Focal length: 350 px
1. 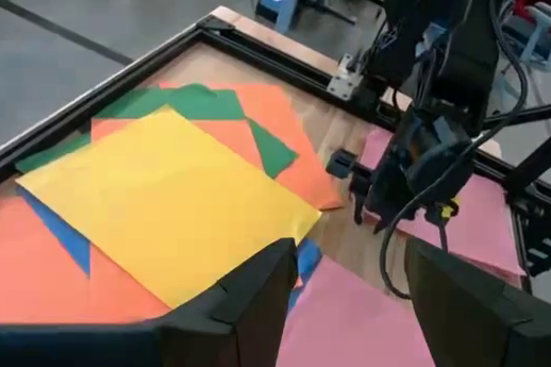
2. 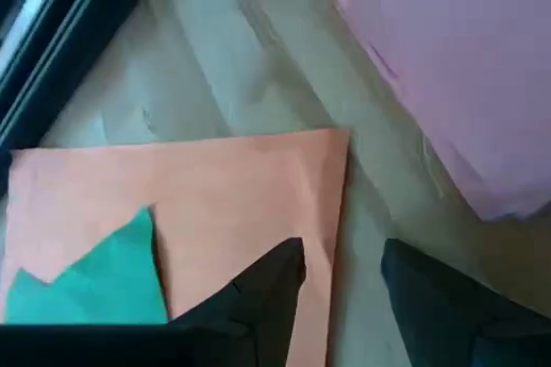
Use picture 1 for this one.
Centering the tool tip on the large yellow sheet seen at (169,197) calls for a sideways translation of 210 millimetres left.
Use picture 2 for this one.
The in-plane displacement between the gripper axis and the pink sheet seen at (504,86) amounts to 45 millimetres right and 51 millimetres up.
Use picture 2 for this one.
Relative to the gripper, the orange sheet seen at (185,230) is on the left.
